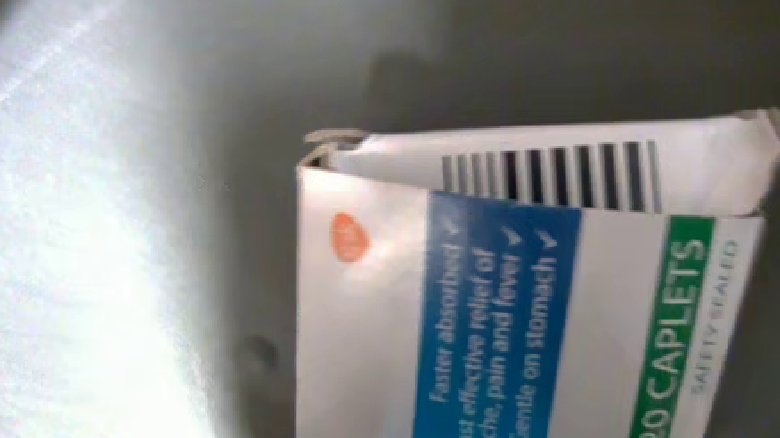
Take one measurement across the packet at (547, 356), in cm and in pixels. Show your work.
Actual span ≈ 4.8 cm
Opposite edges: (298, 356), (725, 356)
Span in the image = 725 - 298 = 427 px
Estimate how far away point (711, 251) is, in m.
0.059
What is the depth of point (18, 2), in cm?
7.4
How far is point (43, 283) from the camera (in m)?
0.085
